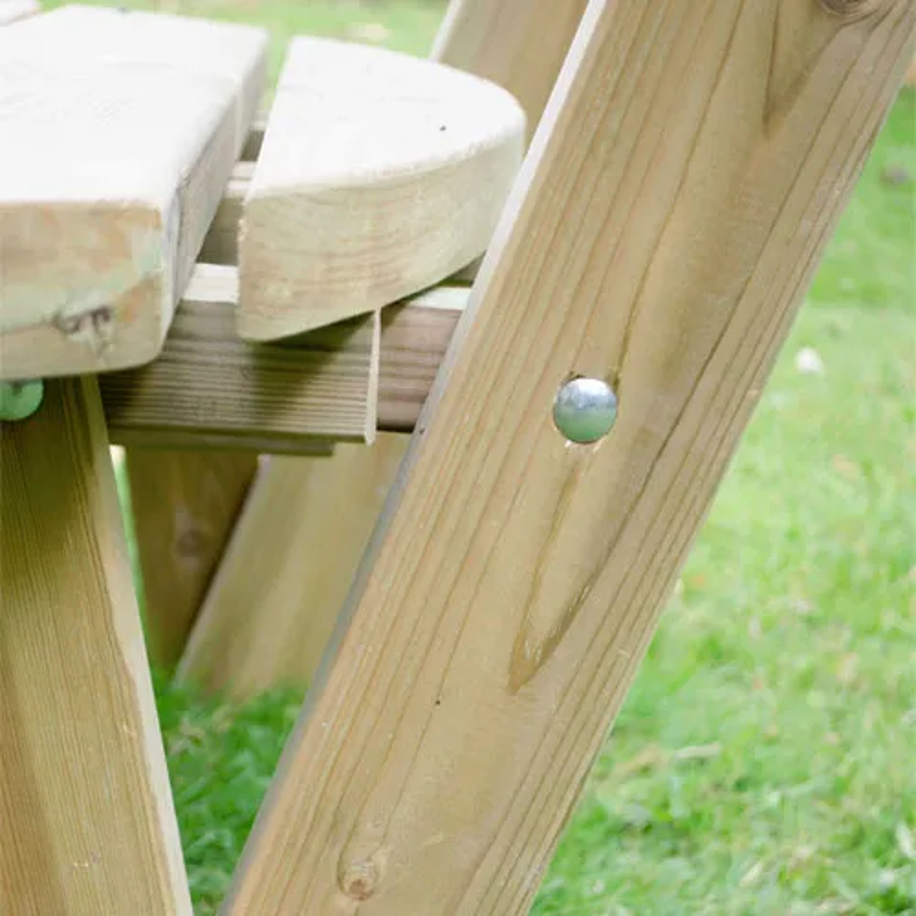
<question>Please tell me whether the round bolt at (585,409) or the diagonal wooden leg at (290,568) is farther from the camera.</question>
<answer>The diagonal wooden leg</answer>
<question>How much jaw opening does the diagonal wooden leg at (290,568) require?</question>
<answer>0.076 meters</answer>
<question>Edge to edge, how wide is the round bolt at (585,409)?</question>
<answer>0.022 meters</answer>
